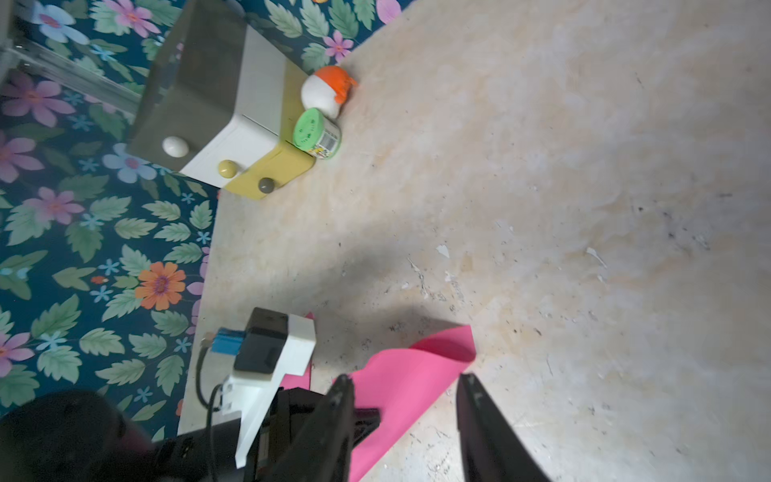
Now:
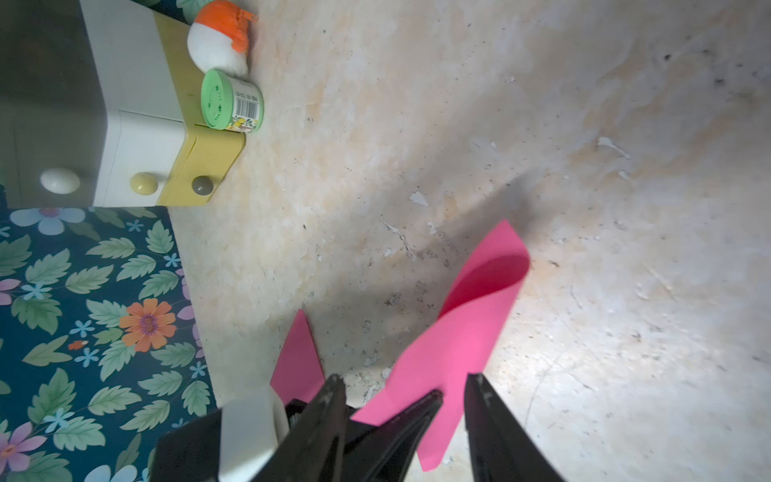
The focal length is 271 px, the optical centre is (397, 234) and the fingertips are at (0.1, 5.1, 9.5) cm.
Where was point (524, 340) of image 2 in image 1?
[501, 390]
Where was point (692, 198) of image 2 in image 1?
[646, 310]
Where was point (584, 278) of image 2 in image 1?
[559, 350]
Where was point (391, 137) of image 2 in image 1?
[435, 199]
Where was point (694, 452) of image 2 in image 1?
out of view
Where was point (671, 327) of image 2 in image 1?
[618, 408]
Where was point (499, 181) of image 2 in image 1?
[509, 256]
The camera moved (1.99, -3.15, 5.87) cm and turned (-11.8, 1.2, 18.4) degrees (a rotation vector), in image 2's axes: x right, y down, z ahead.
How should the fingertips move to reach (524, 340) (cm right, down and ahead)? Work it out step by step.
In image 1: (501, 390)
Lens distortion: small
Corrected for the turn = (501, 390) rotated by (11.8, -1.2, -18.4) degrees = (519, 287)
Parallax in y = 287 - 340 = -53 px
Pixels from centre = 287 - 234 = 53 px
Depth = (focal length × move down - pixels from centre × move ahead) / parallax = (271 × (-3.15) - 53 × 5.87) / (-53) = (-853.65 - 311.11) / (-53) = -1164.76 / (-53) = 22.0 cm
Right of the camera ≈ 10.2 cm
Down from the camera ≈ 8.0 cm
From the fingertips = (right, down, depth) - fingertips = (10.2, 8.0, 22.0) - (0.1, 5.1, 9.5) = (10.1, 2.9, 12.5) cm
Would the fingertips close on that exact spot? no
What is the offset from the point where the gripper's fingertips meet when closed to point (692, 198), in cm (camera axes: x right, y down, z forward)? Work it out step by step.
In image 1: (646, 310)
Lens distortion: small
Corrected for the turn = (646, 310) rotated by (11.8, -1.2, -18.4) degrees = (637, 174)
Parallax in x = 637 - 692 = -55 px
Pixels from centre = 637 - 397 = 240 px
Depth = (focal length × move right - pixels from centre × move ahead) / parallax = (271 × 1.99 - 240 × 5.87) / (-55) = (539.29 - 1408.8) / (-55) = -869.51 / (-55) = 15.8 cm
Right of the camera = (x - centre x) × depth / focal length = (692 - 397) × 15.8 / 271 = 17.2 cm
Down from the camera = (y - centre y) × depth / focal length = (198 - 234) × 15.8 / 271 = -2.1 cm
From the fingertips = (right, down, depth) - fingertips = (17.2, -2.1, 15.8) - (0.1, 5.1, 9.5) = (17.1, -7.2, 6.3) cm
Would the fingertips close on that exact spot? no
